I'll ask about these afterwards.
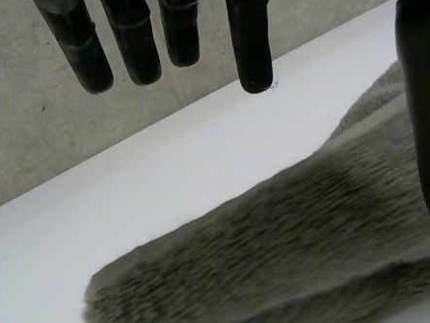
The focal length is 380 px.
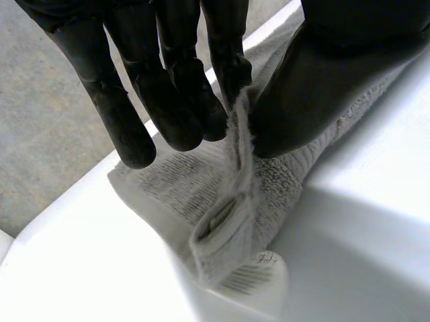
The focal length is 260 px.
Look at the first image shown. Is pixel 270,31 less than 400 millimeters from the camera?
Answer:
no
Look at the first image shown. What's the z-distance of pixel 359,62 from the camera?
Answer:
From the lens, pixel 359,62 is about 574 millimeters away.
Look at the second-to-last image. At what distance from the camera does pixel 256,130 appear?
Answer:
Measured from the camera, pixel 256,130 is 494 millimeters away.
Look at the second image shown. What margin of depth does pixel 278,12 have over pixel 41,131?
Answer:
Along the optical axis, pixel 278,12 is offset behind pixel 41,131 by 167 millimeters.
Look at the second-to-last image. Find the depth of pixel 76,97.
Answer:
Pixel 76,97 has a depth from the camera of 622 millimeters.
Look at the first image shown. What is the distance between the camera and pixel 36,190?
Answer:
The picture puts pixel 36,190 at a depth of 593 millimeters.
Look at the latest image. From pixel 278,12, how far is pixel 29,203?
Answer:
The real-world distance between pixel 278,12 and pixel 29,203 is approximately 767 millimeters.
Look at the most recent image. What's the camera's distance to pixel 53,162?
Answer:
The camera sees pixel 53,162 at a depth of 560 millimeters.
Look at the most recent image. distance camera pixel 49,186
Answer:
In camera coordinates, pixel 49,186 has a depth of 565 millimeters.
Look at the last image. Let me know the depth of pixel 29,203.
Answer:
The camera is separated from pixel 29,203 by 555 millimeters.
